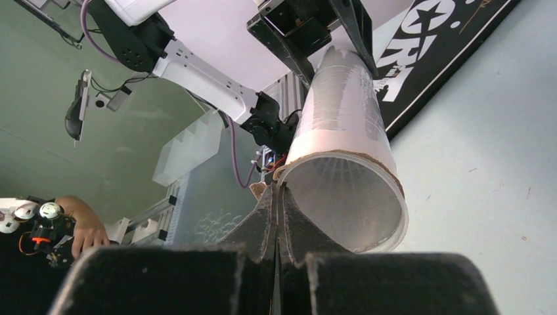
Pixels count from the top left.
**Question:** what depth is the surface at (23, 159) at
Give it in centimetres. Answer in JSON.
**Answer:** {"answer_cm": 153.4}

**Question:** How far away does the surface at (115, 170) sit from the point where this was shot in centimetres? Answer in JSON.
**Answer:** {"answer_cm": 176.3}

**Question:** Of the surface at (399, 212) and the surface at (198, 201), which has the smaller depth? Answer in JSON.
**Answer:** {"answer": "surface at (399, 212)"}

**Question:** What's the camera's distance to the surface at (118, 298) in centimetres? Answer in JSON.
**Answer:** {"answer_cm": 3.0}

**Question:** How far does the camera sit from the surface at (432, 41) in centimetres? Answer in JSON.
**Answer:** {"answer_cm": 54.2}

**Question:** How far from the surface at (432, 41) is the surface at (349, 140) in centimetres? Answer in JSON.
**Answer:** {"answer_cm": 52.4}

